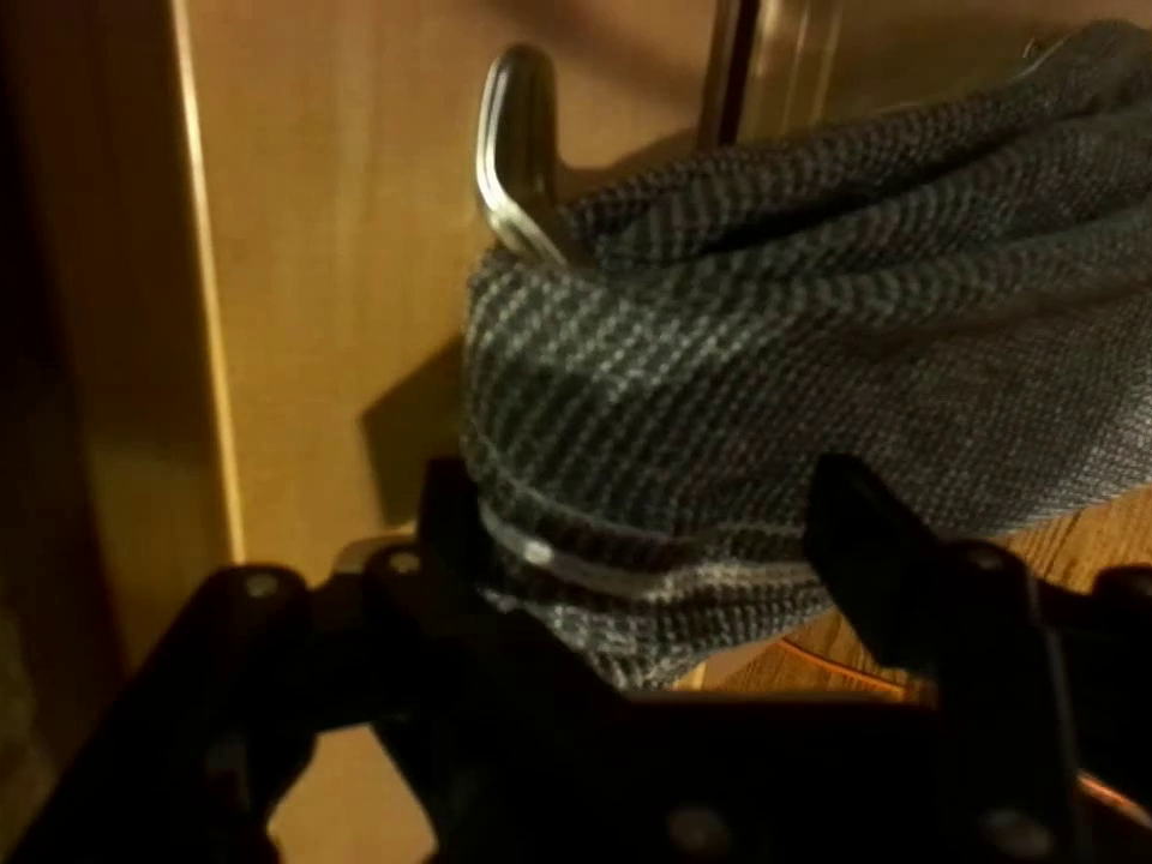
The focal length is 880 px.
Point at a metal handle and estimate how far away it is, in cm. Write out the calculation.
Pixel: (516, 151)
Endpoints: (501, 53), (539, 262)
Size in the image = sqrt((539 - 501)**2 + (262 - 53)**2) = 212 px
Physical size ~ 3.2 cm
Depth = focal length * physical size / size in the image = 880 * 3.2 / 212 = 13.3 cm
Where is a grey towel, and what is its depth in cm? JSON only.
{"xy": [730, 359], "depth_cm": 13.6}
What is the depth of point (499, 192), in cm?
14.3
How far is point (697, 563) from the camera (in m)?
0.154
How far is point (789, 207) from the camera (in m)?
0.156
